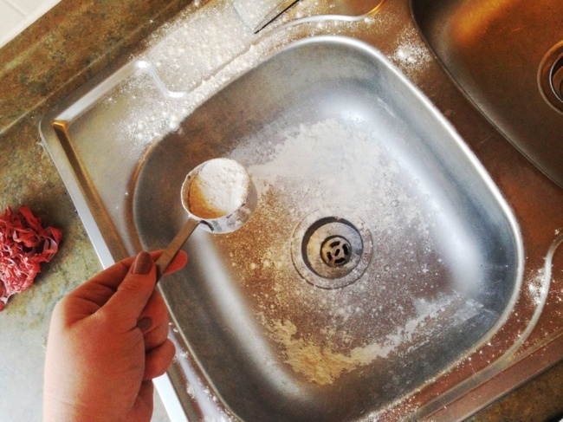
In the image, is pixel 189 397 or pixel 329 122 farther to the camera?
pixel 329 122

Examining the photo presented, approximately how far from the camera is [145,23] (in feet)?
2.80

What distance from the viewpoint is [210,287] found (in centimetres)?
85

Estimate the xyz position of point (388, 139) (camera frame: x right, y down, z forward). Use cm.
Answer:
(19, -13, 85)

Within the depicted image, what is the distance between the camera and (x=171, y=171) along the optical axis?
2.78 ft

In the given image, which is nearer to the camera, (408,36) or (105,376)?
(105,376)

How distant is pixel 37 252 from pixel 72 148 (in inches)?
7.4

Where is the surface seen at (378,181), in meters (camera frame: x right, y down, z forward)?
(0.17, -0.05, 0.86)

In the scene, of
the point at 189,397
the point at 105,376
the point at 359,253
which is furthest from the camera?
the point at 359,253

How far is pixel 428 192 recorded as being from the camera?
2.70 ft

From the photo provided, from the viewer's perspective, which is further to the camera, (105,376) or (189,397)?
(189,397)

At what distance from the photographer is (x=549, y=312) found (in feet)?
2.06

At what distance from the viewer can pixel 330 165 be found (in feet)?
2.88

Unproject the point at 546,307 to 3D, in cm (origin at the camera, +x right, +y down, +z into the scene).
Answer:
(35, 13, 63)

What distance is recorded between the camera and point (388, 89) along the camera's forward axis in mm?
788

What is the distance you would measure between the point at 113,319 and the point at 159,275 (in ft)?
0.30

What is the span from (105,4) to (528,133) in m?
0.76

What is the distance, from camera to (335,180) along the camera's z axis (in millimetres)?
874

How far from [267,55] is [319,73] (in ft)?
0.35

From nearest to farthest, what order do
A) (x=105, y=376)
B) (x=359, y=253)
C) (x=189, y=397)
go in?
(x=105, y=376) < (x=189, y=397) < (x=359, y=253)

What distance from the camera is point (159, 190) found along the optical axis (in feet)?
2.75

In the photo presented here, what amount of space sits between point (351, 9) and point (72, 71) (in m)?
0.51

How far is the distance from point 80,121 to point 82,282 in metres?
0.28
